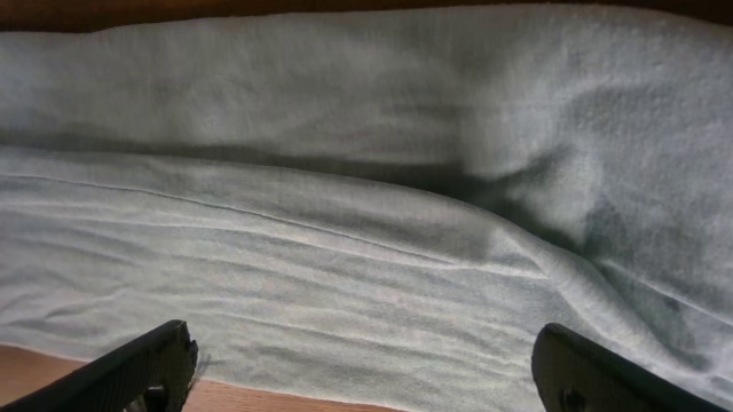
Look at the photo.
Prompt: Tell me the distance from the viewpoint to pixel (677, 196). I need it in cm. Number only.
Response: 11.4

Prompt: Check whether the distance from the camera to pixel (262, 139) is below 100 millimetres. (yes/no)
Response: No

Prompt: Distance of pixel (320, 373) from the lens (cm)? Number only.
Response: 18.1

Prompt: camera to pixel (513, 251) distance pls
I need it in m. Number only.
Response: 0.134

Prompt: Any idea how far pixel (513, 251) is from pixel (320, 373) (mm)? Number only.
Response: 111

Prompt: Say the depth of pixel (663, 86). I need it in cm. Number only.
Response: 10.4

